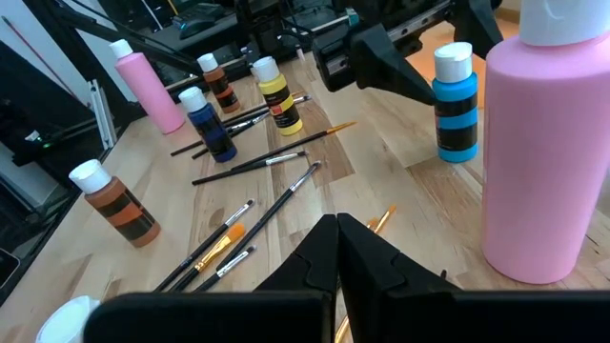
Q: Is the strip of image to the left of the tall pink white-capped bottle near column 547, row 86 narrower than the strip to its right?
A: No.
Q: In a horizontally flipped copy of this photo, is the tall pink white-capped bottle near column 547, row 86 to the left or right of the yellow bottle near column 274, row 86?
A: Left.
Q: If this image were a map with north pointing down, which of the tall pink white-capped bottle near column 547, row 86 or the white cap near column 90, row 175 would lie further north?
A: The white cap.
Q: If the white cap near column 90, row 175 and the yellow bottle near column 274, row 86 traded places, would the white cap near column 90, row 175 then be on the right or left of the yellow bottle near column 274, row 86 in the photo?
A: Right.
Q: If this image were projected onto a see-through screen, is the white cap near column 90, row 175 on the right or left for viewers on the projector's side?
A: Left.
